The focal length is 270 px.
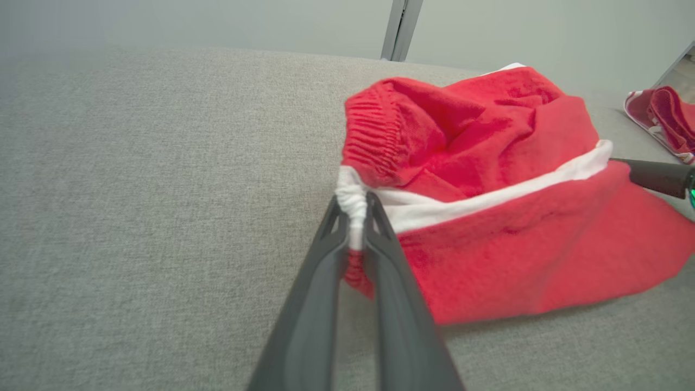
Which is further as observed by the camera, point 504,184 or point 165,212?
point 165,212

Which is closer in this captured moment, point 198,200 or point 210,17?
point 198,200

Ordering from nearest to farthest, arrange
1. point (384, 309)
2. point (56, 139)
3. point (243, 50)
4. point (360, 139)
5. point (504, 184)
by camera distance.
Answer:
point (384, 309), point (360, 139), point (504, 184), point (56, 139), point (243, 50)

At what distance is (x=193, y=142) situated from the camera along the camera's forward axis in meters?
0.195

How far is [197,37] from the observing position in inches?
24.19

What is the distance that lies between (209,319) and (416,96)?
141 millimetres

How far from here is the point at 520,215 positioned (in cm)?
11.1

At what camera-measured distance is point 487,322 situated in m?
0.144

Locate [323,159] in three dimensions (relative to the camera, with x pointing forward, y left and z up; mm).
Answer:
(201, 18, 20)

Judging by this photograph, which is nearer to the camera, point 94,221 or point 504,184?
point 504,184

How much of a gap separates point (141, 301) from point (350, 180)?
0.389ft

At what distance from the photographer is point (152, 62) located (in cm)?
27.4

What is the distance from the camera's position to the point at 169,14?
1.874ft

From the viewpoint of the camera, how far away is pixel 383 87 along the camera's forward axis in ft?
0.370

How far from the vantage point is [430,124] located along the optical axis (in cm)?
12.2

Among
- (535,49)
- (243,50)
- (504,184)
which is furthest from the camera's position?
(535,49)

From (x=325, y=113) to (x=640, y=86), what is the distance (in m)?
1.338

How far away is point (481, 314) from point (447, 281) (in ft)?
0.077

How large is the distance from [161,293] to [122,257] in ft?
0.103

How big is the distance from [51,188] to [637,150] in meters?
0.558

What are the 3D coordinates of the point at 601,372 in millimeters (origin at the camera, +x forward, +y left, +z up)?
(138, -143, -105)

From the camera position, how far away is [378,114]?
4.06 inches

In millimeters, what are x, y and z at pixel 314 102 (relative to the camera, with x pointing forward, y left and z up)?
(254, 32, 81)
